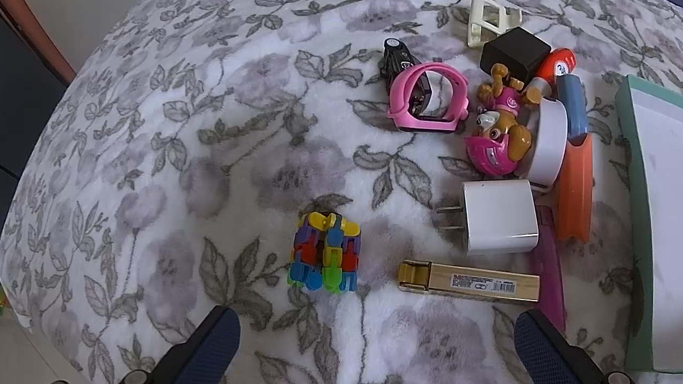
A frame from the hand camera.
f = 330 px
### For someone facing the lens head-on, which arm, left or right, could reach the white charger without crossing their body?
Left.

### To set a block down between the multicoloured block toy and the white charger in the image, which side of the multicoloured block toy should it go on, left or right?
Right.

